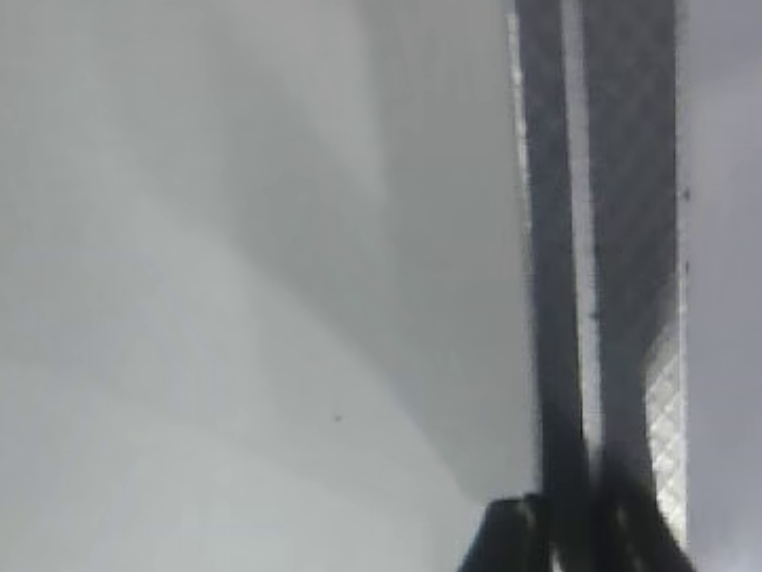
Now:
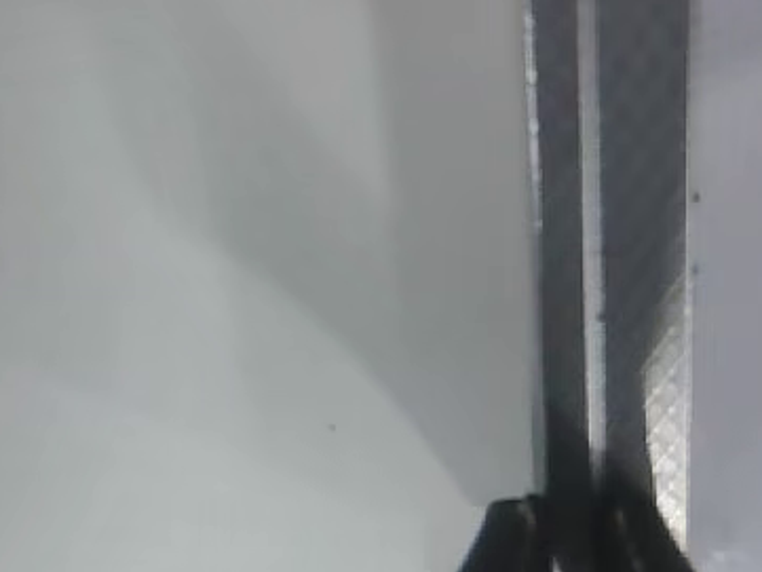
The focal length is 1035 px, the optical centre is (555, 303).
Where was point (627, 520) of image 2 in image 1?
on the gripper
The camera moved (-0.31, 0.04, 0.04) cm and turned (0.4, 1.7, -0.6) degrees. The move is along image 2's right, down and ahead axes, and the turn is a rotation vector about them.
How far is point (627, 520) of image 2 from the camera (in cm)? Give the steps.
Same point in image 1: it moves with the camera, so can't triangulate
Estimated depth: about 10.8 cm
